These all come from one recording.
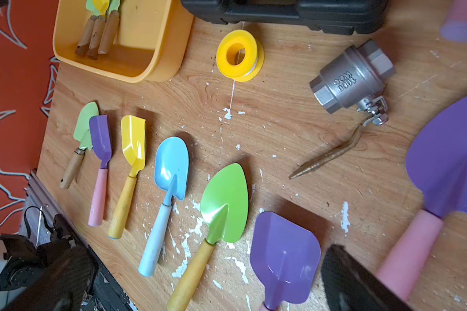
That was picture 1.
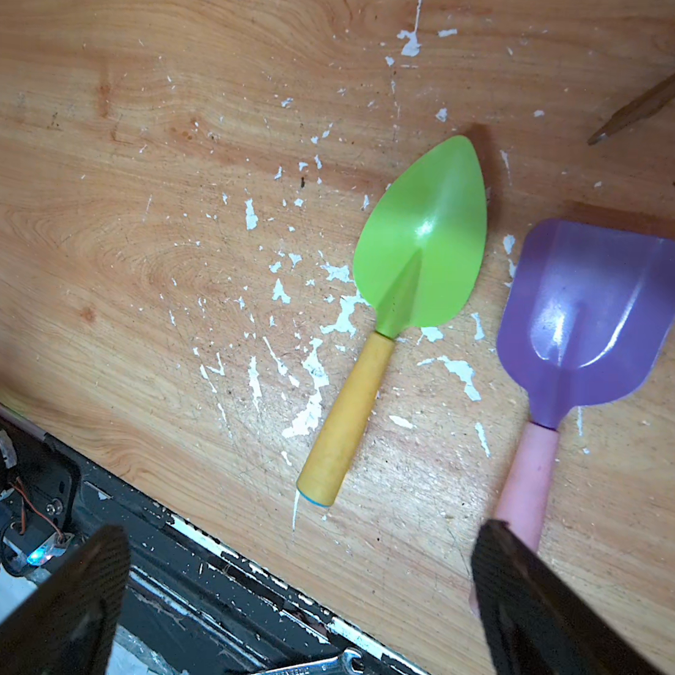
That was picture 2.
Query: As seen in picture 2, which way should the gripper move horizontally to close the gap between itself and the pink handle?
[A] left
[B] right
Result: [B]
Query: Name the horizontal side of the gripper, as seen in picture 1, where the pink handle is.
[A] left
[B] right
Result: [B]
